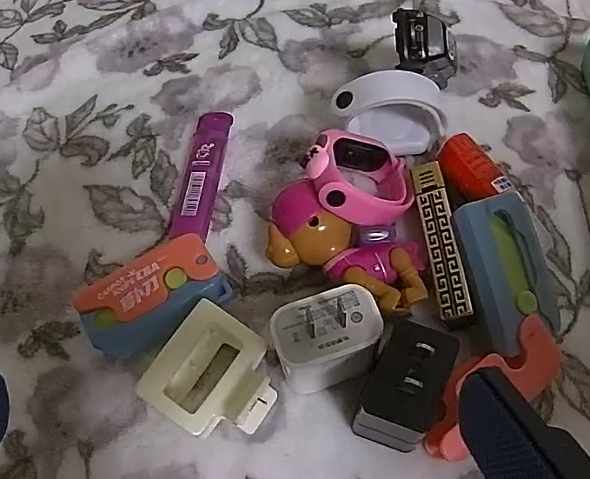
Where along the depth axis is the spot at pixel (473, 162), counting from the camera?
It's about 26.0 cm away.
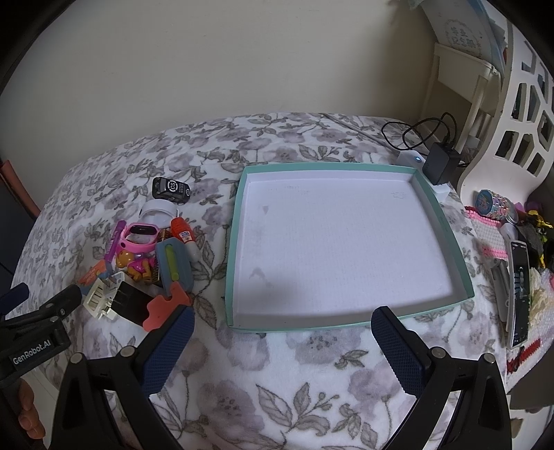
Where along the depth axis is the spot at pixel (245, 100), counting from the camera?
It's about 46.9 cm away.
